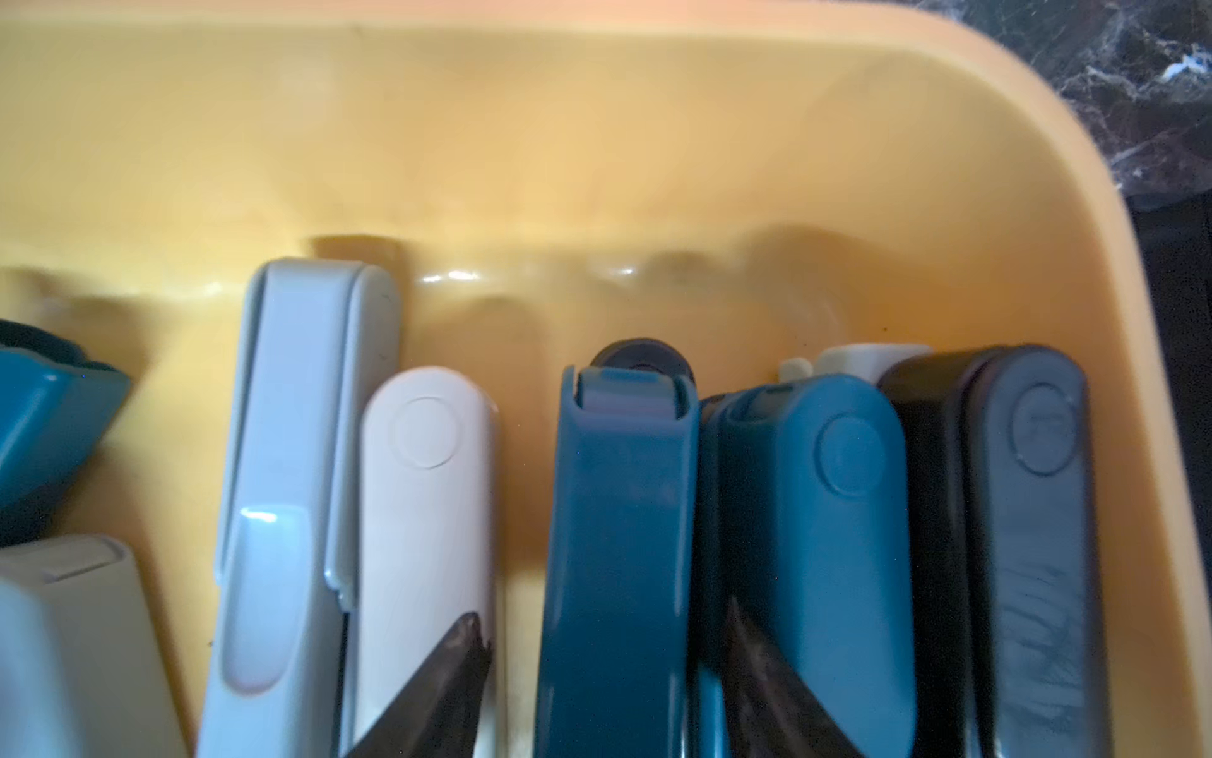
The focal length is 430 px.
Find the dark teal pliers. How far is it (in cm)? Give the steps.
Location: (616, 523)
Endpoints: (548, 560), (690, 567)
Size in pixels = √((690 - 548)² + (567 - 560)²) = 142 px
Real size ≈ 2.6 cm
Depth = focal length × real size / size in pixels = 430 × 2.6 / 142 = 7.9 cm
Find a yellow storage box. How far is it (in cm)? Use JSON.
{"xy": [589, 130], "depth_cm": 8.9}
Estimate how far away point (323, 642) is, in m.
0.094
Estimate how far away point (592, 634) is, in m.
0.076
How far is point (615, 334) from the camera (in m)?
0.140
